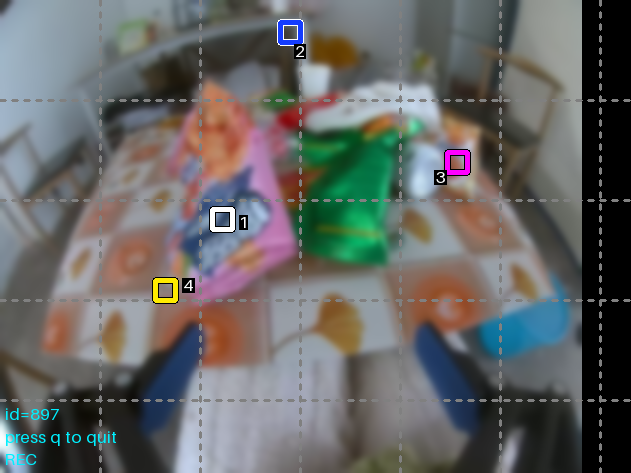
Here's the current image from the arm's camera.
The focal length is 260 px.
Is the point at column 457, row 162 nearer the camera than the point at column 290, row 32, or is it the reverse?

the point at column 457, row 162

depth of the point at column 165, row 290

around 8.4 inches

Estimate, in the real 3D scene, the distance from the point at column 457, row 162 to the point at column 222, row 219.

around 10.6 inches

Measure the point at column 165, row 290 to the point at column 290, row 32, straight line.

around 67.8 inches

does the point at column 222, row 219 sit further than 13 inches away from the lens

no

